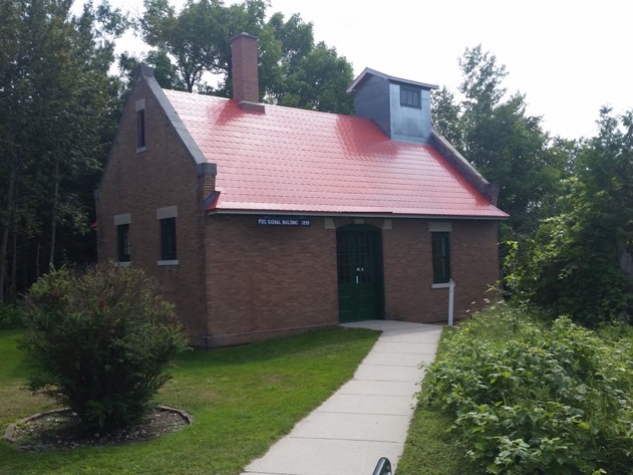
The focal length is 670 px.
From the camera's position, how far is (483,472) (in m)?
6.04

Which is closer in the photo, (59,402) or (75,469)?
(75,469)

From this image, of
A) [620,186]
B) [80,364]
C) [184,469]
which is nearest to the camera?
[184,469]

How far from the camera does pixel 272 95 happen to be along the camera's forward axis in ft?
123

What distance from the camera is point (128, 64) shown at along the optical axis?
3697 centimetres

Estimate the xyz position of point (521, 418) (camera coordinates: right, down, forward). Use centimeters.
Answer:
(179, 158, 590)

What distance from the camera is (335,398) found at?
9.40m

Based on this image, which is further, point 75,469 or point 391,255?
point 391,255

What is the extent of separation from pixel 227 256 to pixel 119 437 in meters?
7.83

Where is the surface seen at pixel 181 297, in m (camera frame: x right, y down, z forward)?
(-3.32, 1.48, 16.29)

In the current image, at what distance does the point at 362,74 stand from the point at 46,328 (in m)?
18.6

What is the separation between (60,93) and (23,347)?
19.5 m

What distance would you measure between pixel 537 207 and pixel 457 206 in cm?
1402

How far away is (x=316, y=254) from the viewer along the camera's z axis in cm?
1694

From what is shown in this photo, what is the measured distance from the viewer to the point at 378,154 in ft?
70.4

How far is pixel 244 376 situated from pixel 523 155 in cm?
2559

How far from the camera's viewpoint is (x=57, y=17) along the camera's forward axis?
2508cm

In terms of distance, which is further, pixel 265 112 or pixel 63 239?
pixel 63 239

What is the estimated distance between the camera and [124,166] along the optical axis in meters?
19.6

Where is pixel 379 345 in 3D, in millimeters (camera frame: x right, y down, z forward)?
(1324, 2275, 14058)

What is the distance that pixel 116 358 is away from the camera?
7.78 meters

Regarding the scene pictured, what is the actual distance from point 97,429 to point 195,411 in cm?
139

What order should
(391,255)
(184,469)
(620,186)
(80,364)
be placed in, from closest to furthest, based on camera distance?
(184,469) → (80,364) → (620,186) → (391,255)
